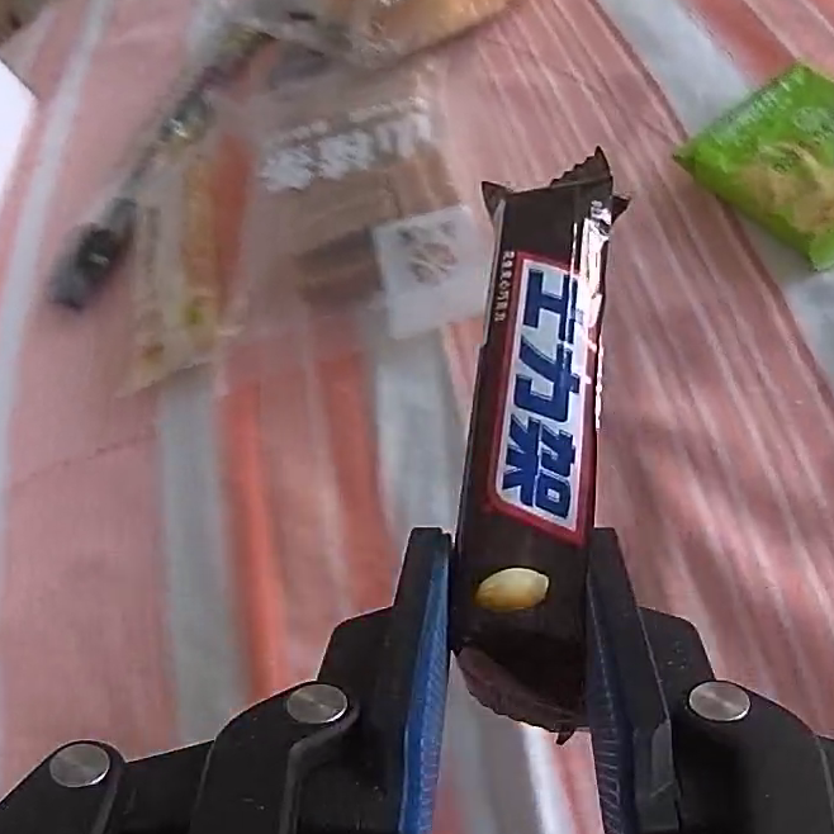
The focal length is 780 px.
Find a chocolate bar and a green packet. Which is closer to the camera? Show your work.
Chocolate bar: pixel (530, 464), depth ≈ 12.9 cm
Green packet: pixel (805, 155), depth ≈ 19.5 cm
Comparison: 12.9 < 19.5
Closer to the camera: chocolate bar
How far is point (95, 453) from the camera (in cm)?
24.8
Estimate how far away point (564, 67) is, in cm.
26.0
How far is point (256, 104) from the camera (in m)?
0.28
